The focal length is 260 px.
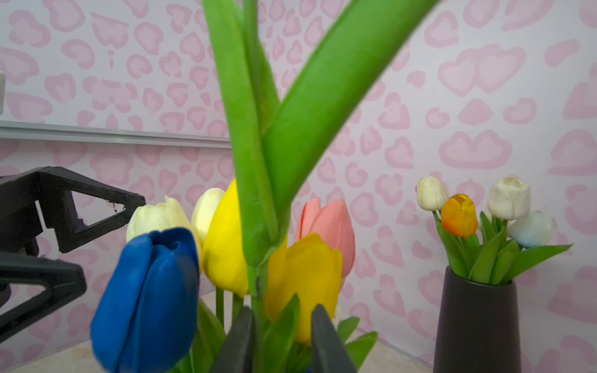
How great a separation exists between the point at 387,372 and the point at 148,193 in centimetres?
63.0

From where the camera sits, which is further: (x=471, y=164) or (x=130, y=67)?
(x=130, y=67)

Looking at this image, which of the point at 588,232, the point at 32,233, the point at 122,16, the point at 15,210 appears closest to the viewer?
the point at 15,210

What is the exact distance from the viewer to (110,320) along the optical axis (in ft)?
0.248

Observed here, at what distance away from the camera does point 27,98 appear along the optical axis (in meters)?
0.466

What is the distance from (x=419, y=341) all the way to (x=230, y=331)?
1.919ft

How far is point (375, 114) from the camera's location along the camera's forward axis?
58.6 cm

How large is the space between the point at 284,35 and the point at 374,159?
442mm

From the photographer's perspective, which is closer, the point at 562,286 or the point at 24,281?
the point at 24,281

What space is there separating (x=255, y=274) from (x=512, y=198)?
311mm

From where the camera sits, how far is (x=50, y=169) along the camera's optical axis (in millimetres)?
197

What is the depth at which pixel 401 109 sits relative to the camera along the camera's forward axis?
550mm

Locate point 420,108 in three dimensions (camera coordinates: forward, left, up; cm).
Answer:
(52.7, -23.6, 14.4)

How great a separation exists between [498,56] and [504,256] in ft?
1.051

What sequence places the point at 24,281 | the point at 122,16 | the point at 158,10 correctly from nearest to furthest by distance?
the point at 24,281 < the point at 122,16 < the point at 158,10

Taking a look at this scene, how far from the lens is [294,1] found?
2.349 ft

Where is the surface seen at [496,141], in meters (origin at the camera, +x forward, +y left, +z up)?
(0.454, -0.323, 0.071)

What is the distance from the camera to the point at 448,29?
488mm

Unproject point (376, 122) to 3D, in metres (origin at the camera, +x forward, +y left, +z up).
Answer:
(0.585, -0.167, 0.133)

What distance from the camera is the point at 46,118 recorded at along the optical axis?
0.490m

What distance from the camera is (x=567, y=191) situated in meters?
0.408

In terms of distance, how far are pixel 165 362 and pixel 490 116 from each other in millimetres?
544

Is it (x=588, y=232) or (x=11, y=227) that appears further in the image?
(x=588, y=232)
